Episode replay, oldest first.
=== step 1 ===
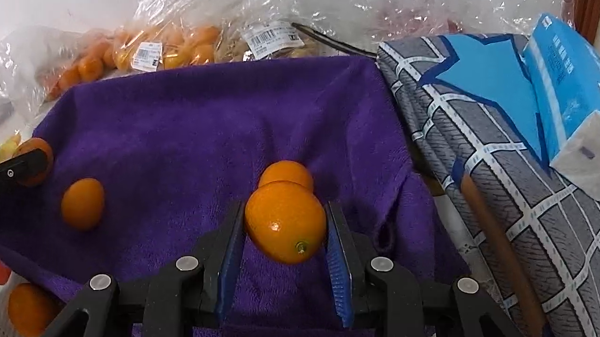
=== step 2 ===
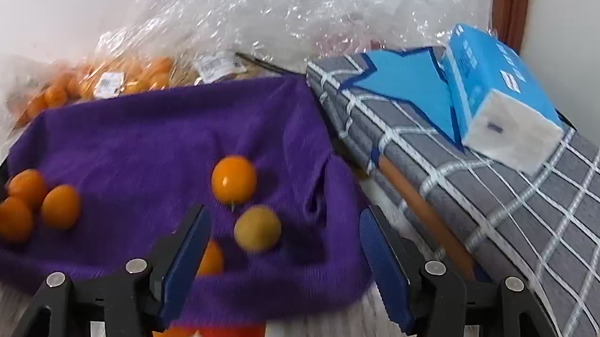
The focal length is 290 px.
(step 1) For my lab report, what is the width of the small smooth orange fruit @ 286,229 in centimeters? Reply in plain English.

I'd put it at 3.4 centimetres.

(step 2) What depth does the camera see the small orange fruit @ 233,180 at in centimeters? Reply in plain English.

About 18.8 centimetres from the camera.

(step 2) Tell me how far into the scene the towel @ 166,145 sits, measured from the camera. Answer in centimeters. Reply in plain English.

26.1 centimetres.

